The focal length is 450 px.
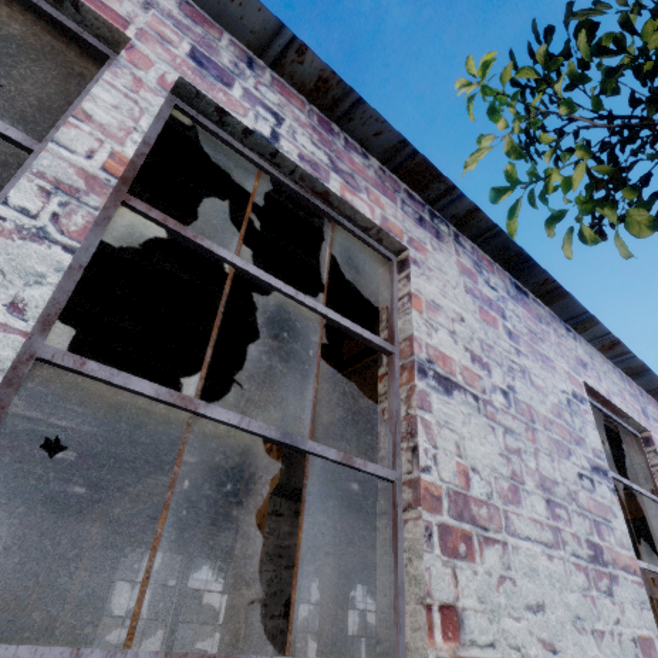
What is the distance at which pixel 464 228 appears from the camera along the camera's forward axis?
3891mm

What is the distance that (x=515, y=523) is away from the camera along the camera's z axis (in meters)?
2.61

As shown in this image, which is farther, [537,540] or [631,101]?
[631,101]

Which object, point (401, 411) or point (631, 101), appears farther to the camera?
point (631, 101)

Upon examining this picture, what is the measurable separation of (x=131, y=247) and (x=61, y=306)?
2.47 metres

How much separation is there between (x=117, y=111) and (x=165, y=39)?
71cm

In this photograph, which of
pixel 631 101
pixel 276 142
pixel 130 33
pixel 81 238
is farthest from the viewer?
pixel 631 101

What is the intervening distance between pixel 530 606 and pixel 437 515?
2.64ft

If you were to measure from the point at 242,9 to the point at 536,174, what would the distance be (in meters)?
1.98

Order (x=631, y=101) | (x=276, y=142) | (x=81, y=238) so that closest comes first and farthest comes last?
(x=81, y=238) → (x=276, y=142) → (x=631, y=101)

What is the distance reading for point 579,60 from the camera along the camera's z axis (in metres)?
2.64

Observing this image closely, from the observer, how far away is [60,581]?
11.1m

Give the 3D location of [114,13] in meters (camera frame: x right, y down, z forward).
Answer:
(-1.02, -1.51, 2.21)

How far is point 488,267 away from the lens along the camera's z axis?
4013 millimetres

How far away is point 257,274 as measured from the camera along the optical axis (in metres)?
2.28

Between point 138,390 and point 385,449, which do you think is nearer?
point 138,390

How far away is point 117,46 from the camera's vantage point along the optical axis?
225 centimetres

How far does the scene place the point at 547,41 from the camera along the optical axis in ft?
9.10

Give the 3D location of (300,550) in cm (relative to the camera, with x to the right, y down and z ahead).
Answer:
(-29, 242, 509)

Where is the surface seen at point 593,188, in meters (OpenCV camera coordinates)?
(1.48, -0.79, 2.40)

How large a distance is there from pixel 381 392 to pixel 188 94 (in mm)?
1963

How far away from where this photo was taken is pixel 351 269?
13.0ft

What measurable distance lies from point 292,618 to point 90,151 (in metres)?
4.67
